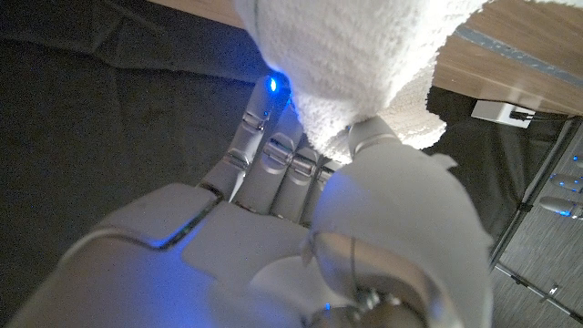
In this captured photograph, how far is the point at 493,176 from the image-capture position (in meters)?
0.69

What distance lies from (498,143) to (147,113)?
96.8 centimetres

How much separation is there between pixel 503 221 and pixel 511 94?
554 mm

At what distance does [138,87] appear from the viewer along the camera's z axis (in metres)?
0.36

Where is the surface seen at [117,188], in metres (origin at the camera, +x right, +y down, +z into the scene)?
(-0.355, 0.031, 0.406)

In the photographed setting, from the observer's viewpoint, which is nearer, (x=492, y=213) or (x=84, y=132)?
(x=84, y=132)

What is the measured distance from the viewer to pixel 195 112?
15.29 inches

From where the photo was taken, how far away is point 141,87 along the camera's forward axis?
357mm

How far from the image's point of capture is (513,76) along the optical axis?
0.31 metres

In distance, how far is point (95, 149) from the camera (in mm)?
374

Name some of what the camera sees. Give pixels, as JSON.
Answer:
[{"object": "white weave", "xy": [364, 64]}]

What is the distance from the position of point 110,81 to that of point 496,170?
1.05m

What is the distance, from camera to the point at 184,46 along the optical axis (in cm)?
35.0

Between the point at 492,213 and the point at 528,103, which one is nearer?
the point at 528,103

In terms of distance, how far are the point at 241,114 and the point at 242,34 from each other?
13.0 cm

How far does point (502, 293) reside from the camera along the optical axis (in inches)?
55.51

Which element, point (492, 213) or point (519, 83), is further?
point (492, 213)

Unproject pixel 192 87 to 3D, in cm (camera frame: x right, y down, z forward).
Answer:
(-18.9, -14.3, 37.3)
